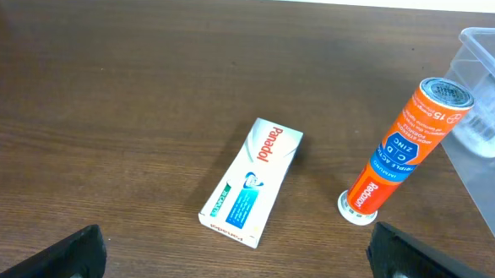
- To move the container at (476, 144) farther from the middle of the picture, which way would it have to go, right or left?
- Right
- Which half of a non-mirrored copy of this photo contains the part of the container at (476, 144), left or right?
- Right
